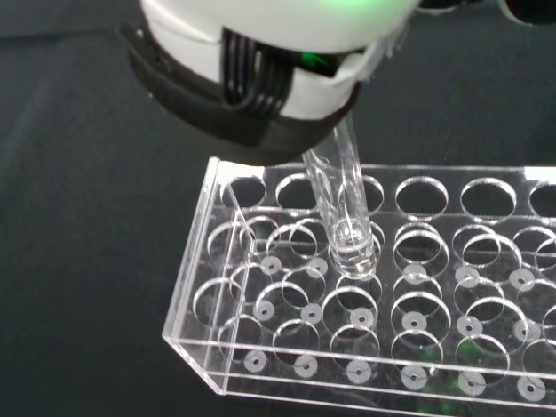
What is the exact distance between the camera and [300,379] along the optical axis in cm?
24.8

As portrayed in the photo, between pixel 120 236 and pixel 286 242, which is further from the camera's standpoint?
pixel 120 236

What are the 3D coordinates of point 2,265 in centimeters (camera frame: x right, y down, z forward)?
(-15.9, 3.3, 31.6)

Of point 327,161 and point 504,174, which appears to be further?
point 504,174

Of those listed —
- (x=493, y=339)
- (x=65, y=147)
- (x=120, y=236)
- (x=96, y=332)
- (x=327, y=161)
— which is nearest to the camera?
(x=327, y=161)

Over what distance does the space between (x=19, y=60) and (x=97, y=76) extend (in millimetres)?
75

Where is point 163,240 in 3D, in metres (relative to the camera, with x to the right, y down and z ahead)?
(-0.064, 0.018, 0.307)

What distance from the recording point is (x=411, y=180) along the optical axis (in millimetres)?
217

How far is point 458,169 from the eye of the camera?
0.704 feet

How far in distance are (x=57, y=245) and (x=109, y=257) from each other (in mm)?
36

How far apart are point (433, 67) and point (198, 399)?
0.790ft

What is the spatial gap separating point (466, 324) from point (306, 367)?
76mm

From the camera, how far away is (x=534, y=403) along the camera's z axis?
0.23 m

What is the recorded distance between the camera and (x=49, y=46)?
42.3 centimetres

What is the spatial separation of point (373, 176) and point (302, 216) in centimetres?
3.6

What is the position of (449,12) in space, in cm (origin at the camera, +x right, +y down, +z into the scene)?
(11.5, -13.1, 36.7)

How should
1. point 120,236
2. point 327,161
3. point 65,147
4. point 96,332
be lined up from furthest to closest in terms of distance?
point 65,147
point 120,236
point 96,332
point 327,161

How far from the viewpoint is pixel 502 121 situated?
31.2 centimetres

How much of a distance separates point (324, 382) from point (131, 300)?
112 millimetres

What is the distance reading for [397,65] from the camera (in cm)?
35.0

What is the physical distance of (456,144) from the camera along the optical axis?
1.012 feet

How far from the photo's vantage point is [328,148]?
15.9 centimetres

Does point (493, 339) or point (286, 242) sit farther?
point (286, 242)
